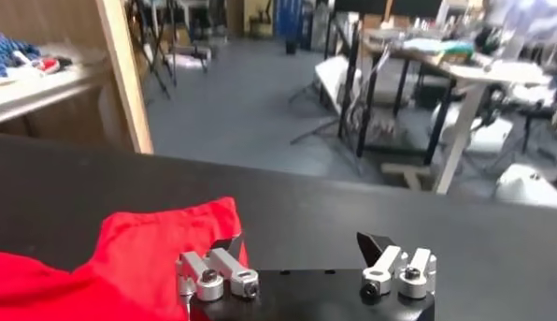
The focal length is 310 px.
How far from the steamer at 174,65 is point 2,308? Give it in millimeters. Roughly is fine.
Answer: not found
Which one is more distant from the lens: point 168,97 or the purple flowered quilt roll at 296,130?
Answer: not in frame
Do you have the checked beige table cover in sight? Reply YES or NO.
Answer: NO
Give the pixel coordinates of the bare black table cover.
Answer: 472,234
